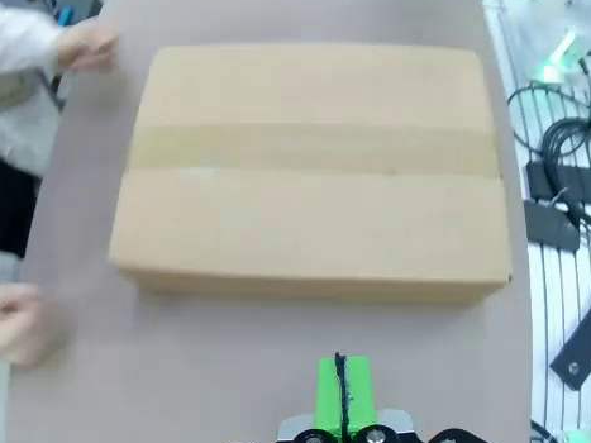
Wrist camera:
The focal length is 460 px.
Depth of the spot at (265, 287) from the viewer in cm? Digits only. 42.0
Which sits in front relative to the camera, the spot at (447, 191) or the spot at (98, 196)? spot at (447, 191)
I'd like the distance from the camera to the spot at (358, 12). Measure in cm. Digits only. 60.9
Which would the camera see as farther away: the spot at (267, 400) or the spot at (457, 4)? spot at (457, 4)
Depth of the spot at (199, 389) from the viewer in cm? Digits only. 44.5
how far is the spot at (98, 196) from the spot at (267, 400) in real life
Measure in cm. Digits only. 31.4
